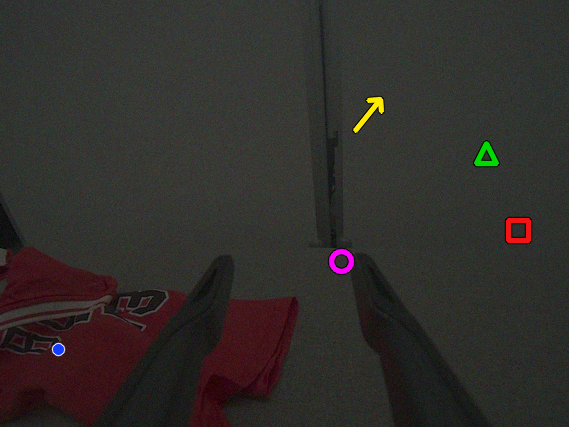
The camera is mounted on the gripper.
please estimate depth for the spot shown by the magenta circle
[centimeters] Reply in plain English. I'd say 40.2 cm.
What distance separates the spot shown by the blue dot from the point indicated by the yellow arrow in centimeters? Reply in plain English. I get 64.1 cm.
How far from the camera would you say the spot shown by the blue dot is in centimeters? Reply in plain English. It's roughly 22.3 cm from the lens.
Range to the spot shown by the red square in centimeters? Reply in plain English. The camera is 64.6 cm from the spot shown by the red square.
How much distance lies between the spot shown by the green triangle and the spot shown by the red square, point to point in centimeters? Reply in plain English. Approximately 20.2 cm.
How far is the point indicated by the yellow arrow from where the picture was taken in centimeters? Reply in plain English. I'd estimate 61.5 cm.
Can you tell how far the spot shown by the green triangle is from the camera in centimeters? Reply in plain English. The camera is 60.5 cm from the spot shown by the green triangle.
